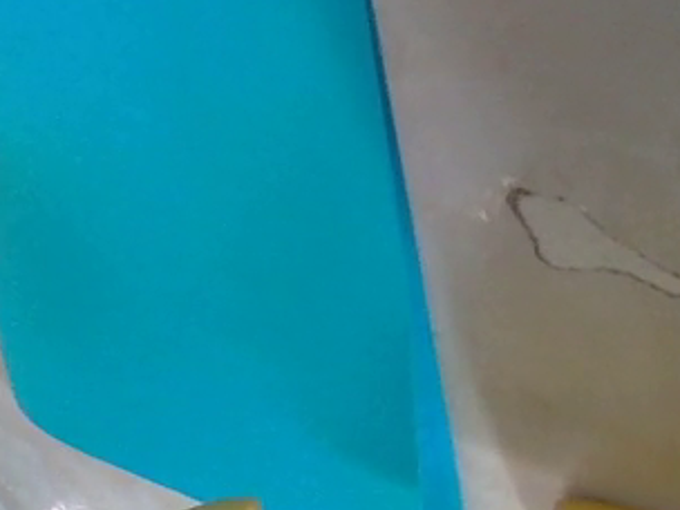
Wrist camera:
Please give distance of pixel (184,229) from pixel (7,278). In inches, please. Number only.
2.2
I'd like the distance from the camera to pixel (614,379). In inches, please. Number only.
3.1
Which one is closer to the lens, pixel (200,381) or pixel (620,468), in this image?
pixel (620,468)
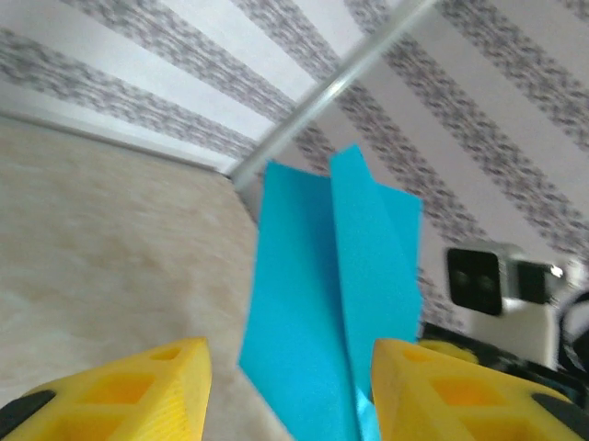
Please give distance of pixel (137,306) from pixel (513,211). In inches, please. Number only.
25.3
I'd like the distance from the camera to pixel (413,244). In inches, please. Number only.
7.8
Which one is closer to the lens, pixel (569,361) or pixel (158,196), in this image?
pixel (569,361)
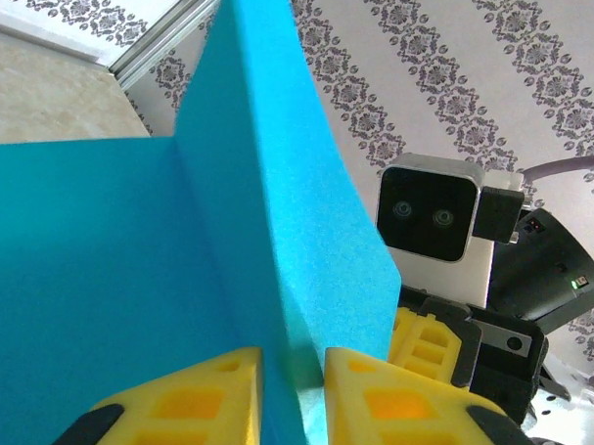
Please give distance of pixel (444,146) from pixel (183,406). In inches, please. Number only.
26.0
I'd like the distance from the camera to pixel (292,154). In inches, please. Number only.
3.7
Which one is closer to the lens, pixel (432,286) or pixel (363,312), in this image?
pixel (363,312)
